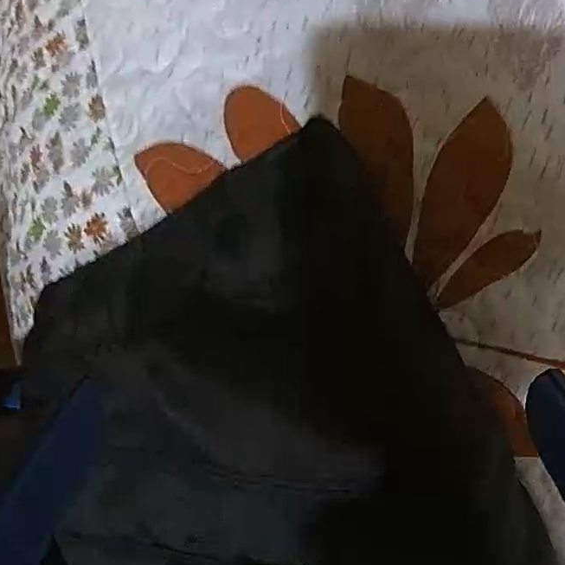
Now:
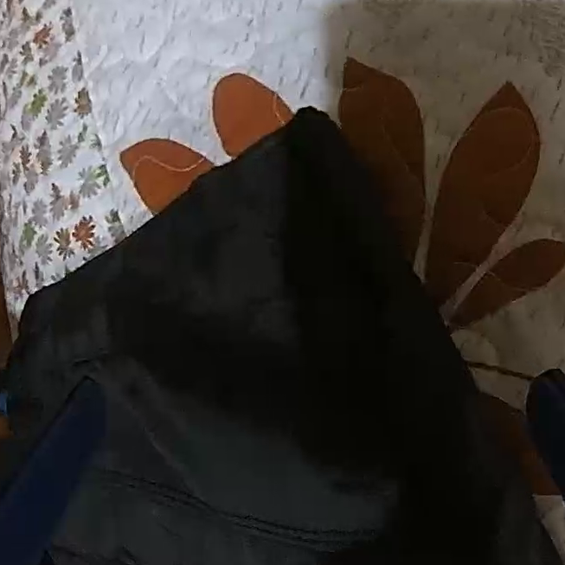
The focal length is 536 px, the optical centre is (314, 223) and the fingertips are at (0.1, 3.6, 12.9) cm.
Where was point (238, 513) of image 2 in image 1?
[255, 475]
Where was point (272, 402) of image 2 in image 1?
[288, 371]
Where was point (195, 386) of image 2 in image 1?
[214, 364]
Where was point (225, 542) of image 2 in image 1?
[243, 506]
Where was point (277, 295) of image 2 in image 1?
[289, 282]
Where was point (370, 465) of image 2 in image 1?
[370, 431]
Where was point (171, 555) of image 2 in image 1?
[187, 526]
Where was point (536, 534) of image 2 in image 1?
[516, 492]
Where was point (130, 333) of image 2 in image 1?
[150, 318]
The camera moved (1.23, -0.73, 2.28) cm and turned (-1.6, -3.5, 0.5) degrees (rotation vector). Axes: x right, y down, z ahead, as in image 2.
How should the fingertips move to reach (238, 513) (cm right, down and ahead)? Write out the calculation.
Match in image 1: (255, 475)
Lens distortion: too large to triangulate
Estimated depth ≈ 13.2 cm
Right of the camera ≈ -2.1 cm
Down from the camera ≈ 8.0 cm
Offset = (right, down, depth) - fingertips = (-2.1, 8.0, 13.2) - (0.1, 3.6, 12.9) = (-2.2, 4.4, 0.3) cm
Between the fingers? no
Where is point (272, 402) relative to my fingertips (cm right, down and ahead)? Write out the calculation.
Match in image 1: (288, 371)
Lens distortion: small
Without the rotation = (288, 371) rotated by (1.6, 3.5, -0.5) degrees = (322, 355)
Shift in x = 322 - 272 = 50 px
Pixels from centre = 322 - 314 = 8 px
Depth = (focal length × move right - pixels from centre × move ahead) / shift = (536 × 1.23 - 8 × 2.28) / 50 = (659.28 - 18.24) / 50 = 641.04 / 50 = 12.8 cm
Right of the camera ≈ -1.0 cm
Down from the camera ≈ 4.5 cm
Offset = (right, down, depth) - fingertips = (-1.0, 4.5, 12.8) - (0.1, 3.6, 12.9) = (-1.1, 0.9, -0.1) cm
Between the fingers? yes
